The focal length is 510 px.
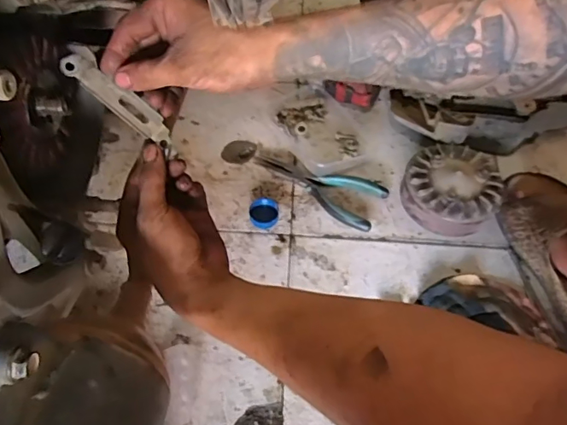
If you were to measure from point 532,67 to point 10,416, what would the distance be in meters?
0.362

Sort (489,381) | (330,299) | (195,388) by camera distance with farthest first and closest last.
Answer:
(195,388)
(330,299)
(489,381)

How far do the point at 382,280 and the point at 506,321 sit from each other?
0.499 ft

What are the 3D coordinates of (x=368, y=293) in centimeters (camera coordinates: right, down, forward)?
(10.7, 10.2, 64.3)

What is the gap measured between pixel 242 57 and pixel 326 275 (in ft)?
1.187

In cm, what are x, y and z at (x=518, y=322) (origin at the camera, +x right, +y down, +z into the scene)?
(28.3, 13.2, 62.0)

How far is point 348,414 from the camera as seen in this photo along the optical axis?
0.857 feet

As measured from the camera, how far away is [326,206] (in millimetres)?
706

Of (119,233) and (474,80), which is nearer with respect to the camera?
(474,80)

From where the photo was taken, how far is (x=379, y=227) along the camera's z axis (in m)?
0.698

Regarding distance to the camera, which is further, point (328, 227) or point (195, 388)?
point (328, 227)

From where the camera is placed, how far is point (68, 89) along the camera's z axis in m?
0.419

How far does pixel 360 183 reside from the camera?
72.5 centimetres

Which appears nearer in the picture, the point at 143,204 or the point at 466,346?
the point at 466,346

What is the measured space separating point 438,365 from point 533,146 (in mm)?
665

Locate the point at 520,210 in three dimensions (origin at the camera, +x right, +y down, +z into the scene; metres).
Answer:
(0.307, -0.003, 0.668)

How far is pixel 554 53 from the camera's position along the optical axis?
31.9 cm

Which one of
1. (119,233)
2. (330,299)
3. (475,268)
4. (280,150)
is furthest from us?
(280,150)

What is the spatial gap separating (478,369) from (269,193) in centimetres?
51.9

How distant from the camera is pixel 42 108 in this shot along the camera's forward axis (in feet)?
1.238

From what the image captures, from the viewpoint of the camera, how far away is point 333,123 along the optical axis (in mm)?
812

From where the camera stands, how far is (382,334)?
0.888 feet

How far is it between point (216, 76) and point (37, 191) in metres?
0.184
